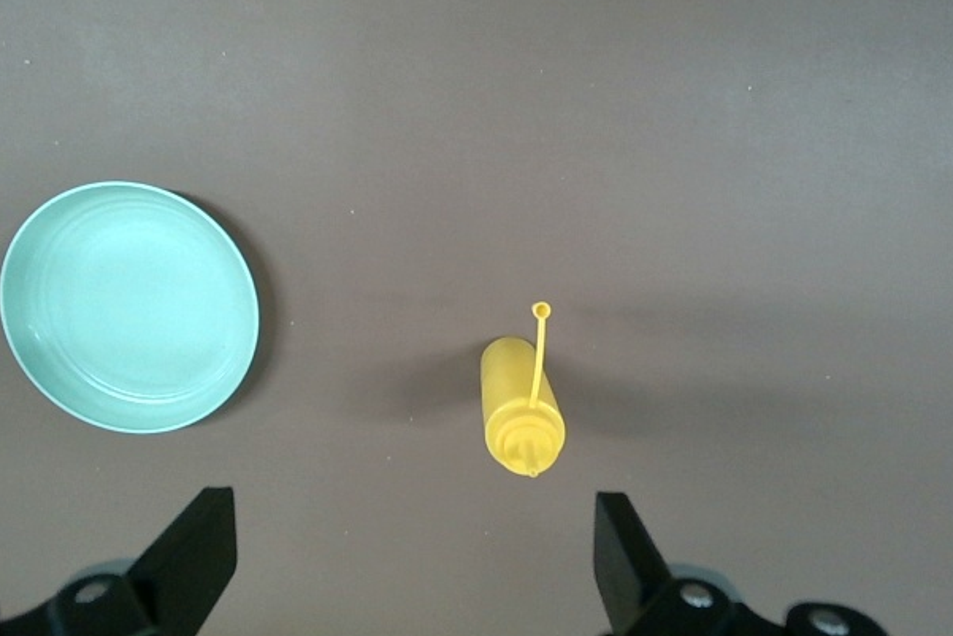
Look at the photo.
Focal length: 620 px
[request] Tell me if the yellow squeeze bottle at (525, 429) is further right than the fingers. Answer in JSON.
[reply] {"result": true}
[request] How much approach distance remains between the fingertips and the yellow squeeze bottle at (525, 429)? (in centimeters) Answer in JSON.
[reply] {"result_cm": 19}
